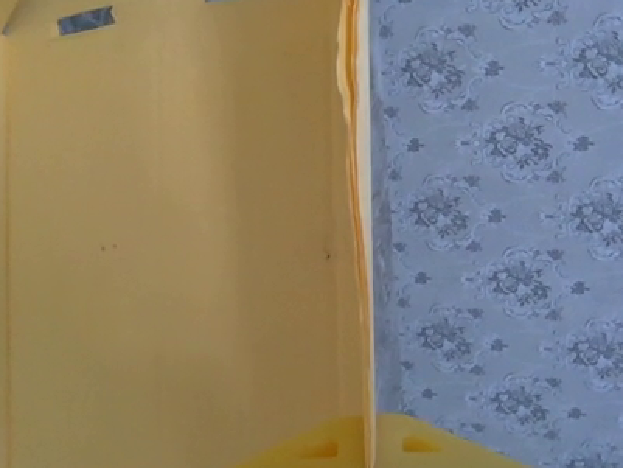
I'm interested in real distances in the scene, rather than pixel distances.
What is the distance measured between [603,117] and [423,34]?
0.15 m

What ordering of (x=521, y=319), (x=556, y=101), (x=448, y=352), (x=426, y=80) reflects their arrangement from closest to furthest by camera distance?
(x=556, y=101), (x=426, y=80), (x=521, y=319), (x=448, y=352)

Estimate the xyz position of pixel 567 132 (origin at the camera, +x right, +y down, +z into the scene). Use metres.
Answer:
(0.191, -0.075, 0.434)

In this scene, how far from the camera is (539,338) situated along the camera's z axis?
495mm

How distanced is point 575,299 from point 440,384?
0.15 meters

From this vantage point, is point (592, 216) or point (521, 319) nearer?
point (592, 216)

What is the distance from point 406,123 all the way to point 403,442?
42.2cm

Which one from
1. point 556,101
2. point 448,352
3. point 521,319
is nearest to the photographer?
point 556,101

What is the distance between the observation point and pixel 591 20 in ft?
1.32

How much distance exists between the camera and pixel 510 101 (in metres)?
0.44

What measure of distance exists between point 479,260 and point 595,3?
0.21 m

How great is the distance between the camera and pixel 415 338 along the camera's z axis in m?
0.54

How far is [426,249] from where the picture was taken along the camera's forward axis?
51.1 cm

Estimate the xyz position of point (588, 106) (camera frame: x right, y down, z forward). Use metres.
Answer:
(0.201, -0.093, 0.423)

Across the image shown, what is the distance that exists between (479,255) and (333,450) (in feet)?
1.42

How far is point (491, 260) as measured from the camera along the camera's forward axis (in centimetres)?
49.1

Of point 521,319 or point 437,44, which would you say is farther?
point 521,319

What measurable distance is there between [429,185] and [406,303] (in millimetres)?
112

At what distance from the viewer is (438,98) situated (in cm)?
46.5

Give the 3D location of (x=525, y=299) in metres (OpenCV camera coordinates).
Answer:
(0.177, 0.054, 0.489)

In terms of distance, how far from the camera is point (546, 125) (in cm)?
43.9

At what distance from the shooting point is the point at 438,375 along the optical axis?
0.55 metres

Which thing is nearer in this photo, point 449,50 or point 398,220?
point 449,50
